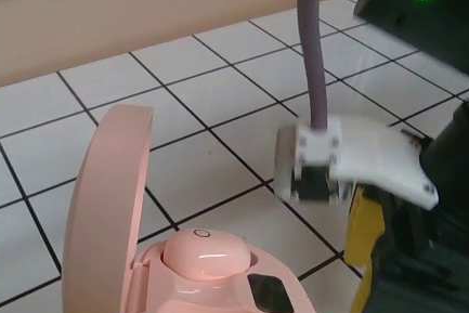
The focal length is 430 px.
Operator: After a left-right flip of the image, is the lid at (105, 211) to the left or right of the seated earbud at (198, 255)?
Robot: Right.
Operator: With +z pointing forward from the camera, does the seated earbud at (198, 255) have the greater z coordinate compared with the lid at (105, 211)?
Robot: Yes.
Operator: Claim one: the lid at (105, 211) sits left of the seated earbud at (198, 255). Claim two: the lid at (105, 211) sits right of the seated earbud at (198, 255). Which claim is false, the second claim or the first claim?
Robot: The second claim.
